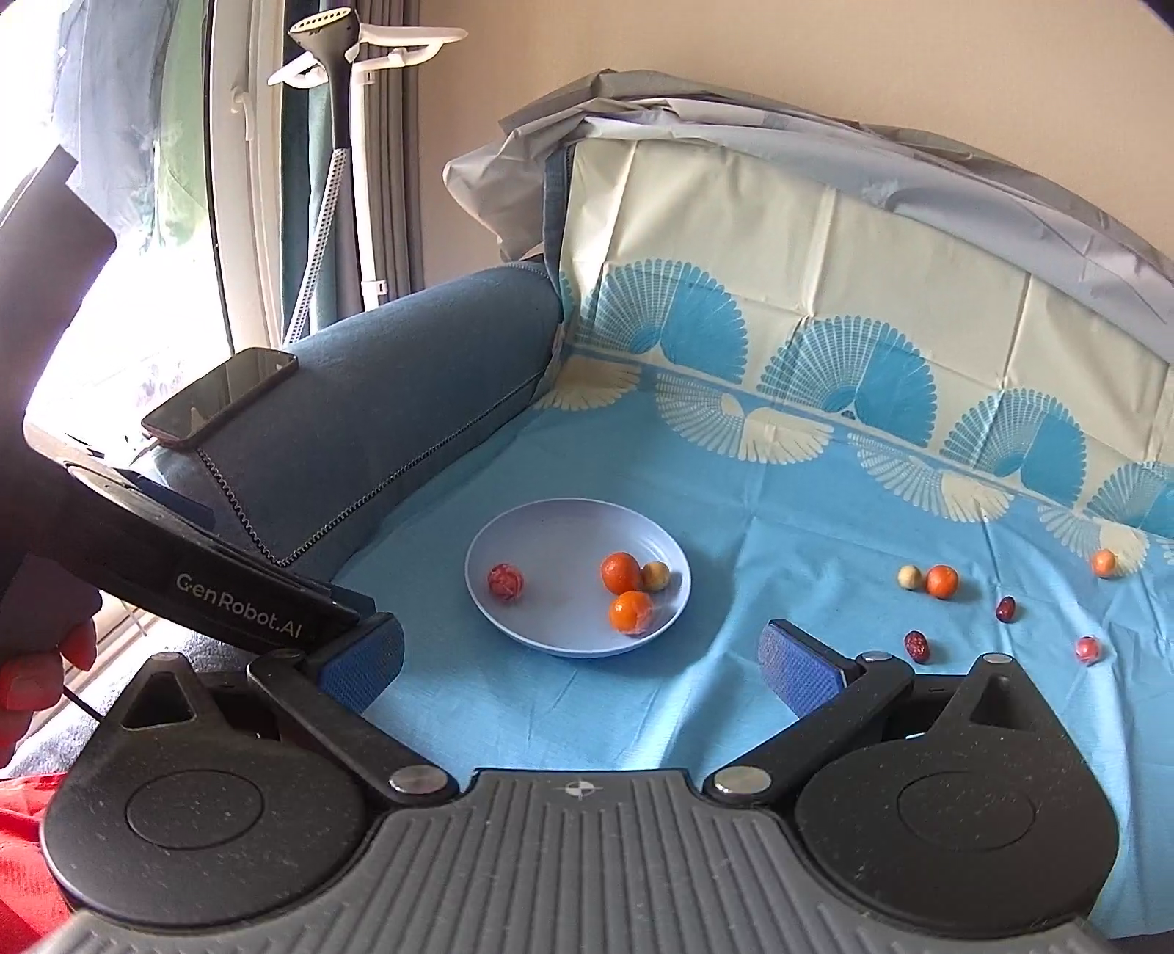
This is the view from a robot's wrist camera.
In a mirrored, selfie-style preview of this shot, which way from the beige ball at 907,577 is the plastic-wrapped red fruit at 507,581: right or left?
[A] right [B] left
A
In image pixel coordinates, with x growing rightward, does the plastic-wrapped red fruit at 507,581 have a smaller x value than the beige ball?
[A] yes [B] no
A
